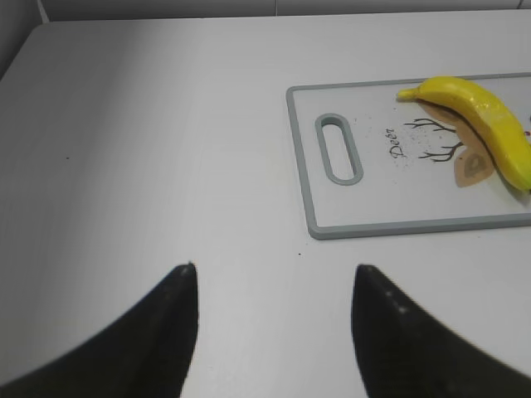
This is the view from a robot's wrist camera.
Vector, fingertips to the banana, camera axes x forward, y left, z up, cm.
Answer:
(31.0, -24.2, 9.2)
